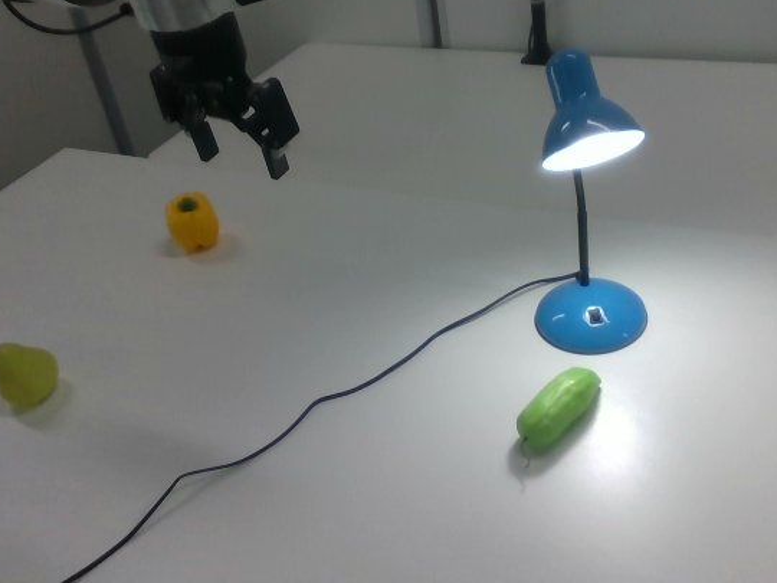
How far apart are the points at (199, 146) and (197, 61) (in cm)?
13.6
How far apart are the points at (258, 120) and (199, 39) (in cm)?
9.8
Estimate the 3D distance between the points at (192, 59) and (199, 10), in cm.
4.7
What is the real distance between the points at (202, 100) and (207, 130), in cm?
6.8
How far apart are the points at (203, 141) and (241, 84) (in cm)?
11.2
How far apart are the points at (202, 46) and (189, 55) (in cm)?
1.4
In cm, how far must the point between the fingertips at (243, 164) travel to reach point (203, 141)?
4.8
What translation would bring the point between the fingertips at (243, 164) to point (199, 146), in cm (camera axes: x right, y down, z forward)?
-4.5, -1.9, 0.0
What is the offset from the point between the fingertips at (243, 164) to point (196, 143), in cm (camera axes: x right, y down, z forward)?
-4.7, -2.1, -0.2
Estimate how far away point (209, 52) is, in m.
0.758
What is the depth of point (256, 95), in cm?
77.6
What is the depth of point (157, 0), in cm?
71.5
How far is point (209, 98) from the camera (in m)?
0.815
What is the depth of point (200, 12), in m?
0.730
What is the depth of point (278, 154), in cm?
83.0
